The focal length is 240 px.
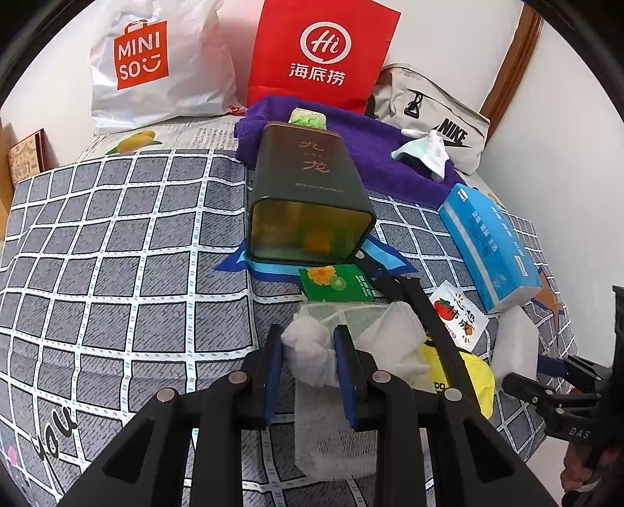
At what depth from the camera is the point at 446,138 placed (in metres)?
0.395

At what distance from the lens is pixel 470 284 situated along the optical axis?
0.224m

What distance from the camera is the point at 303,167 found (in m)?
0.151

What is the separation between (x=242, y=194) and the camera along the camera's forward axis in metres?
0.203

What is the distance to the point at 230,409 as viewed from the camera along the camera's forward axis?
0.203ft

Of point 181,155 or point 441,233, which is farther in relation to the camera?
point 441,233

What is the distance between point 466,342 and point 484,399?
5.9cm

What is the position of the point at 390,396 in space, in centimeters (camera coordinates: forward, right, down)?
(6.7, 2.7, 4.1)

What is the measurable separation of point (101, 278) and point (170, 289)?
63 millimetres

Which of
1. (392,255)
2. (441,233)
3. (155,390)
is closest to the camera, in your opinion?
(155,390)

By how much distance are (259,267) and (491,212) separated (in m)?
0.272

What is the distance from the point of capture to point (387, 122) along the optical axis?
0.403m

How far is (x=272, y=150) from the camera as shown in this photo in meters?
0.158

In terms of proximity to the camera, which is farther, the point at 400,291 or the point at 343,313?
the point at 400,291

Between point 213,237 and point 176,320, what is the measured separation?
2.78 inches

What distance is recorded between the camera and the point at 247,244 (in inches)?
6.34

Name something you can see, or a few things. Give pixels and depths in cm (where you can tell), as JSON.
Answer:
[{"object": "small green tissue packet", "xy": [308, 117], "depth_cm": 29.6}, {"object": "green sachet", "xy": [335, 283], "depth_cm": 17.1}, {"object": "crumpled white tissue", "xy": [425, 152], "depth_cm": 31.0}, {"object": "white mesh gauze cloth", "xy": [312, 351]}]

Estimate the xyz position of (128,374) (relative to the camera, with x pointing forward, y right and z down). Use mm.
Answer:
(101, -106, 61)
